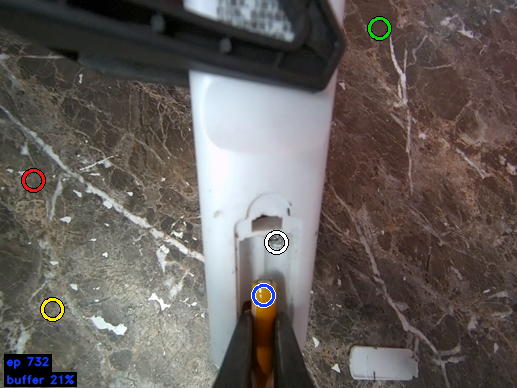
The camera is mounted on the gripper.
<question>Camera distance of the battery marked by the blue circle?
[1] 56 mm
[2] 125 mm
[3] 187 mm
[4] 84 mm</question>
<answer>4</answer>
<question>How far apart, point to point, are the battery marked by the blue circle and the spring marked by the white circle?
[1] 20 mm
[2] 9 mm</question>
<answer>1</answer>
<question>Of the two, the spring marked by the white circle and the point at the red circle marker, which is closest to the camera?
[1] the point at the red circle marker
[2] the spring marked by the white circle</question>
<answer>2</answer>
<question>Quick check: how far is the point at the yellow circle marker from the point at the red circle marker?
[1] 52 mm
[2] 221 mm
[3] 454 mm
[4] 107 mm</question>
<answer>4</answer>
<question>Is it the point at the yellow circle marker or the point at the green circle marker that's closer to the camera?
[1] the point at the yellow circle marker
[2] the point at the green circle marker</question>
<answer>1</answer>
